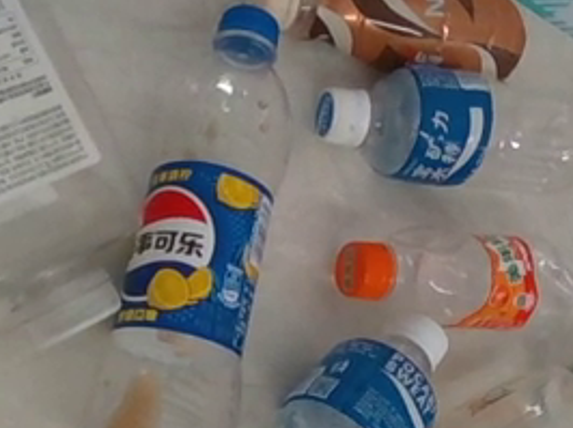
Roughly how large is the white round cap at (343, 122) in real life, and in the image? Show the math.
True size ≈ 2.9 cm
Edge pixels: (343, 89), (343, 145)
Apparent size = 145 − 89 = 56 px
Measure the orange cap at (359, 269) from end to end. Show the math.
True size ≈ 3.2 cm
Edge pixels: (334, 269), (395, 269)
Apparent size = 395 − 334 = 61 px
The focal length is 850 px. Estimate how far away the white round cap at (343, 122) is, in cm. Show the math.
Depth = focal length × true size / apparent size = 850 × 2.9 / 56 = 44.0 cm
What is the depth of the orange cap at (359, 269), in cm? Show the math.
Depth = focal length × true size / apparent size = 850 × 3.2 / 61 = 44.6 cm
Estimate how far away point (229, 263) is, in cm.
35.4
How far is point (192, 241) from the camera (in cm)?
35.2
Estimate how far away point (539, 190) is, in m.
0.507
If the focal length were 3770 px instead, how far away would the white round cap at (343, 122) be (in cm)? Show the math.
Depth = focal length × true size / apparent size = 3770 × 2.9 / 56 = 195.2 cm
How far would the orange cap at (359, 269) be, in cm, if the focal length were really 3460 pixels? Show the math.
Depth = focal length × true size / apparent size = 3460 × 3.2 / 61 = 181.5 cm
